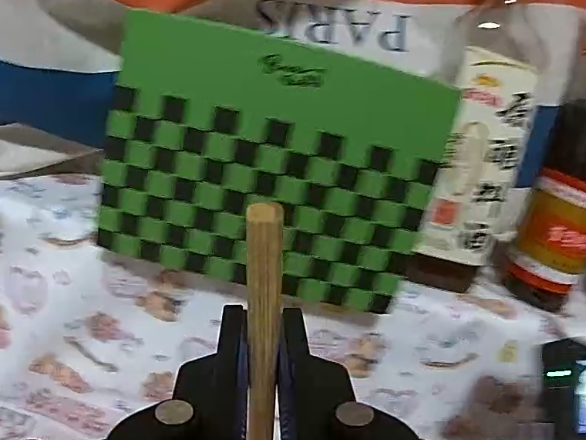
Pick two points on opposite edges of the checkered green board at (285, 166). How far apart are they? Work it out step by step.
Actual span ≈ 17.0 cm
Edges: (107, 124), (427, 201)
Span in the image = √((427 - 107)² + (201 - 124)²) = 329 px
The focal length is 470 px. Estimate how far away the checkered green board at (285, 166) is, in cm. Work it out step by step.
Distance from the camera = focal length · actual span / span in the image = 470 · 17.0 / 329 = 24.3 cm
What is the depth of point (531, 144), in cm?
30.5
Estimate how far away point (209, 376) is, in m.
0.092
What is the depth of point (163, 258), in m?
0.254
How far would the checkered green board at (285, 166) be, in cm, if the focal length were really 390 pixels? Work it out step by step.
Distance from the camera = focal length · actual span / span in the image = 390 · 17.0 / 329 = 20.2 cm
